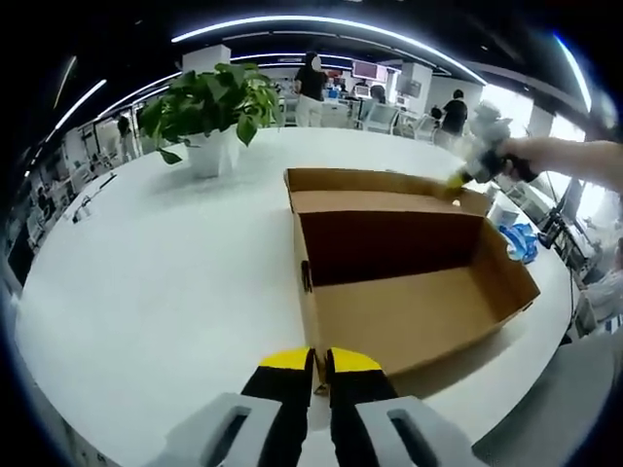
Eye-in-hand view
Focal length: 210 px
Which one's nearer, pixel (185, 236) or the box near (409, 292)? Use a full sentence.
When pixel (185, 236) and the box near (409, 292) are compared by distance to the camera, the closer is the box near (409, 292).

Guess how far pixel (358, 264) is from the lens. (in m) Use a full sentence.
The distance from the camera to pixel (358, 264) is 0.237m.

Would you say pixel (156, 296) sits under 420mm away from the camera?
Yes

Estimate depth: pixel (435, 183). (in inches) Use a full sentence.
Relative to the camera, pixel (435, 183) sits at a depth of 13.5in.

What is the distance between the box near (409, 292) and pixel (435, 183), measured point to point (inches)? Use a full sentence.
In the real scene, the box near (409, 292) and pixel (435, 183) are separated by 9.7in, point to point.

